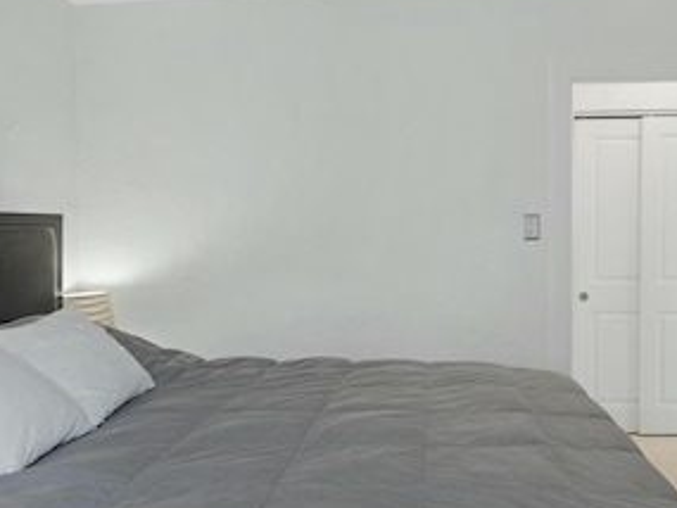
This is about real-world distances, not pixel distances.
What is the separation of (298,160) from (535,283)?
4.31ft

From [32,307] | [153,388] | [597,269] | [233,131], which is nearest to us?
[153,388]

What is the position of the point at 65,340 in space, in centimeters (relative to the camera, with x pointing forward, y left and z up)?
(185, 77, -25)

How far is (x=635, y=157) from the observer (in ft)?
11.9

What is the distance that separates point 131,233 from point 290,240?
829 millimetres

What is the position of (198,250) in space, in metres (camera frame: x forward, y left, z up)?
(3.19, 0.69, 0.02)

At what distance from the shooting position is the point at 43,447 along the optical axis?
1468mm

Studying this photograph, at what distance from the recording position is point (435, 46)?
291cm

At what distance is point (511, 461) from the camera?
1289 millimetres

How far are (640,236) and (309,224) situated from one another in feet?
6.85

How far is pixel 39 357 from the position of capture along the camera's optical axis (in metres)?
1.75

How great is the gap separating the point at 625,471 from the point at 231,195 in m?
2.34

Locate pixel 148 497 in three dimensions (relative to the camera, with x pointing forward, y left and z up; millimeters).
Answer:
(1220, 355, -467)

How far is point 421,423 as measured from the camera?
63.0 inches

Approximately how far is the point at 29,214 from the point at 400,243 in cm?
161

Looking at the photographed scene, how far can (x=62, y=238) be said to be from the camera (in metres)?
3.04

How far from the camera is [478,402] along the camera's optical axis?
5.76 ft

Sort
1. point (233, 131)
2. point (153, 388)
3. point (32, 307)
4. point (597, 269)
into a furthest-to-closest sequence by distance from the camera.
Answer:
point (597, 269), point (233, 131), point (32, 307), point (153, 388)

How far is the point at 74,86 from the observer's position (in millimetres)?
3243

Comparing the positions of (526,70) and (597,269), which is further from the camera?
(597,269)

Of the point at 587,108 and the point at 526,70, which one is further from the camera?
the point at 587,108

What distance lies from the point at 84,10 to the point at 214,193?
1127mm

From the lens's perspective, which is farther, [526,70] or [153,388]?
[526,70]
